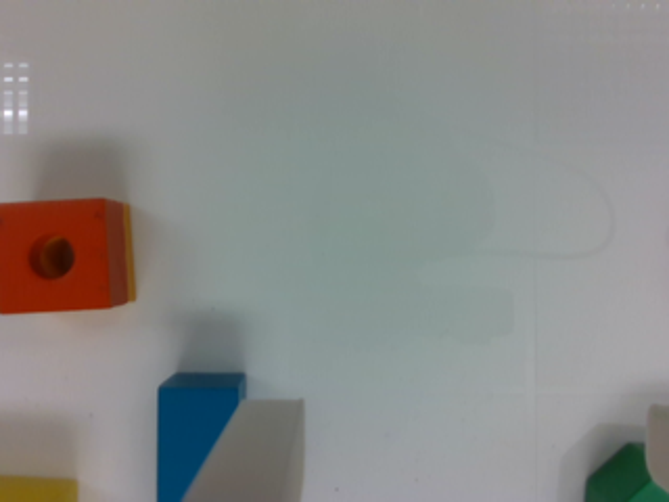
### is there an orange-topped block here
yes

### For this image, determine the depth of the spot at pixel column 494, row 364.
The depth is 0.261 metres.

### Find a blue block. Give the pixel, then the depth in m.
column 193, row 429, 0.233 metres

